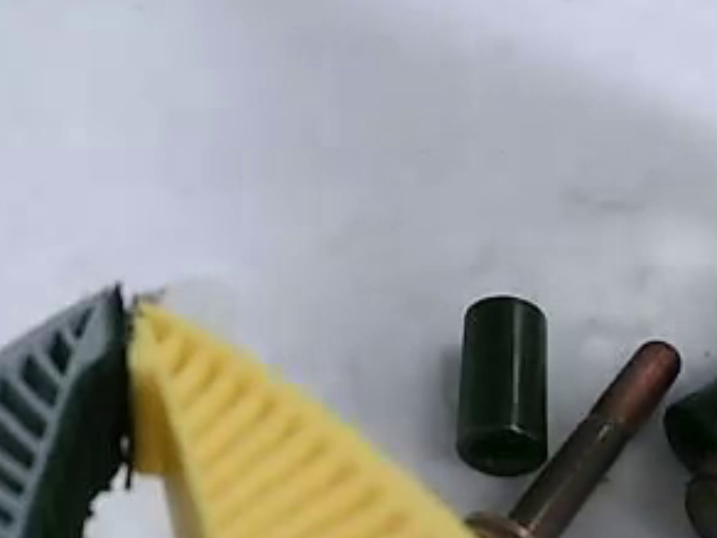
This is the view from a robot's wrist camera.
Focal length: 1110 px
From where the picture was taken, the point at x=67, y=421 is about 4.3 inches away.
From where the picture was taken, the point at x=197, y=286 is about 10.3 inches away.
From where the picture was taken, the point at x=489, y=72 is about 12.5 inches away.
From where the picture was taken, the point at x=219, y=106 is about 11.9 inches away.
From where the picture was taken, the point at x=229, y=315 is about 10.2 inches away.
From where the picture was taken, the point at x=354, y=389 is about 9.8 inches away.
